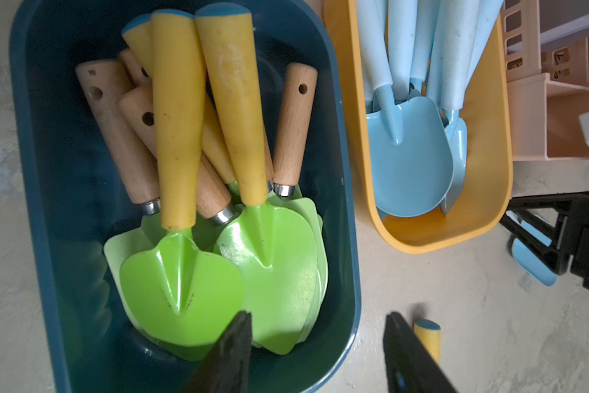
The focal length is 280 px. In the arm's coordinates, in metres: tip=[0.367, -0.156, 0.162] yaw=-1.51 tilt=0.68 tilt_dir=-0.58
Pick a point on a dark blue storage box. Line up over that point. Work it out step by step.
Dark blue storage box: at (41, 168)
Going straight down, the gripper lands at: (257, 256)
Offset right in the picture ≈ -0.104 m
Offset up in the picture ≈ 0.053 m
Picture right, in the arm's axes = (cos(yaw), sin(yaw)) = (cos(-1.51), sin(-1.51)) = (0.061, -0.998)
Picture up, in the arm's axes = (-sin(yaw), cos(yaw)) = (0.998, 0.061)
Move = offset right × picture right + offset up × picture up = -0.104 × (0.061, -0.998) + 0.053 × (0.998, 0.061) = (0.047, 0.107) m
Goal = tip + move = (0.367, -0.156) + (0.047, 0.107) = (0.414, -0.049) m
Distance to move = √(0.047² + 0.107²) = 0.117 m
Lined up before moving (within 0.02 m)? 0.117 ≥ 0.02, so no
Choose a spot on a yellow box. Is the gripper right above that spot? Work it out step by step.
Yellow box: at (495, 168)
Going straight down, the gripper lands at: (257, 256)
Offset right in the picture ≈ 0.219 m
Offset up in the picture ≈ 0.060 m
Picture right, in the arm's axes = (cos(yaw), sin(yaw)) = (cos(-1.51), sin(-1.51)) = (0.061, -0.998)
Picture up, in the arm's axes = (-sin(yaw), cos(yaw)) = (0.998, 0.061)
Move = offset right × picture right + offset up × picture up = 0.219 × (0.061, -0.998) + 0.060 × (0.998, 0.061) = (0.073, -0.215) m
Goal = tip + move = (0.367, -0.156) + (0.073, -0.215) = (0.440, -0.371) m
Distance to move = √(0.073² + (-0.215)²) = 0.227 m
Lined up (within 0.02 m)? 0.227 ≥ 0.02, so no
